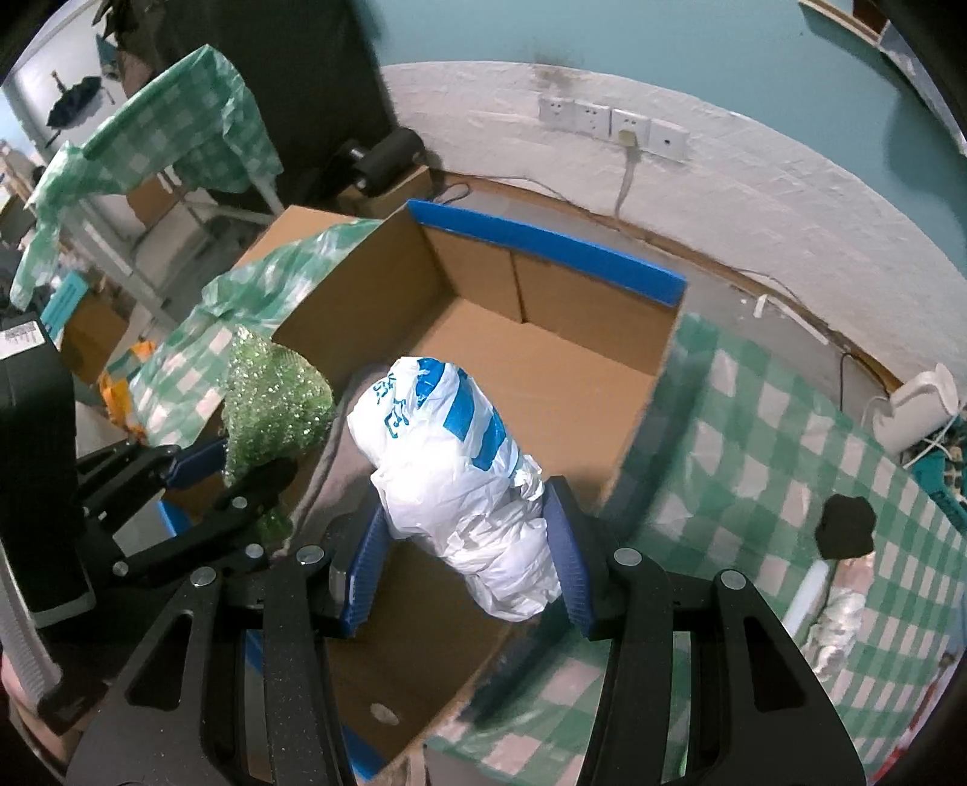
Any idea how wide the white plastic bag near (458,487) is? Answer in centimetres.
4.3 cm

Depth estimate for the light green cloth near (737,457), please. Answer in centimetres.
22.8 cm

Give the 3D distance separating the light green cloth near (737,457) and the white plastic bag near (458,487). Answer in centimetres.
24.9 cm

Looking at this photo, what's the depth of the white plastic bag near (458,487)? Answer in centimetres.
9.5 cm

